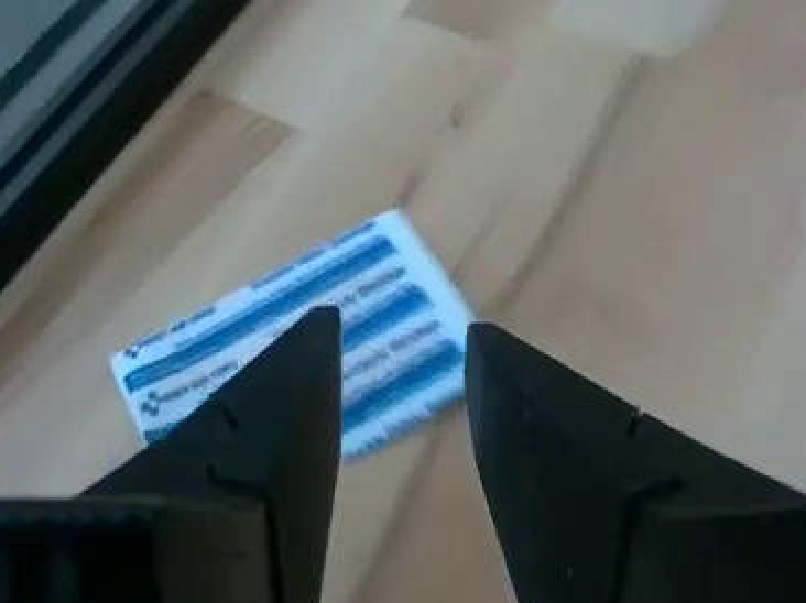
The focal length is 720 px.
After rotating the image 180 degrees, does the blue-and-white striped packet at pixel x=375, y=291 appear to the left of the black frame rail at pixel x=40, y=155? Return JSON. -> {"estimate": "yes"}
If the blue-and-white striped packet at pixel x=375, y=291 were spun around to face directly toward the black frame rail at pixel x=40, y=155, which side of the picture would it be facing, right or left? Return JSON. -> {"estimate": "left"}
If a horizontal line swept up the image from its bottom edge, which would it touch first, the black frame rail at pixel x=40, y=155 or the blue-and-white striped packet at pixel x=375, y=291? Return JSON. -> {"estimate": "the blue-and-white striped packet"}
